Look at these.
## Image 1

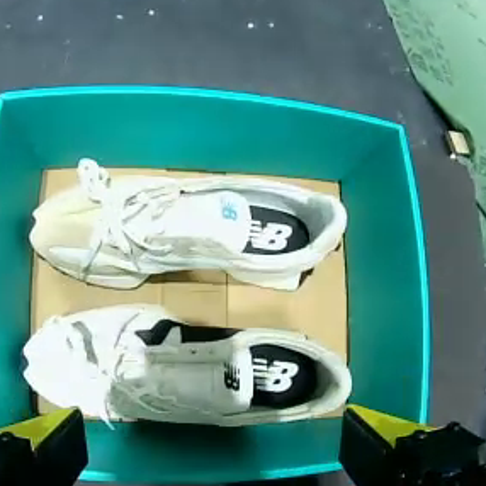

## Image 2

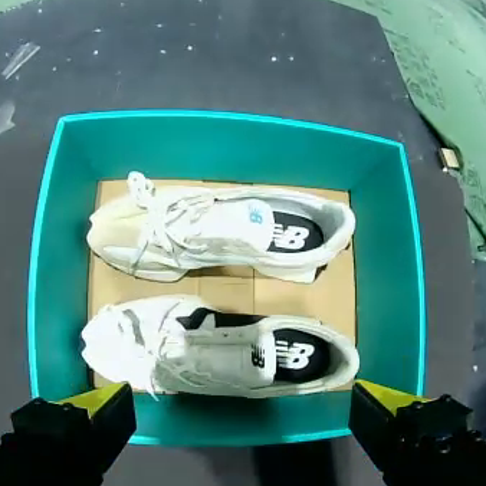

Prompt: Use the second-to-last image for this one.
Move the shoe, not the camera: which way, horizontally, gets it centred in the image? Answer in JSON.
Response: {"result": "right"}

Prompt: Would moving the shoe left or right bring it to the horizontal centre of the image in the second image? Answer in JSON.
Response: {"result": "right"}

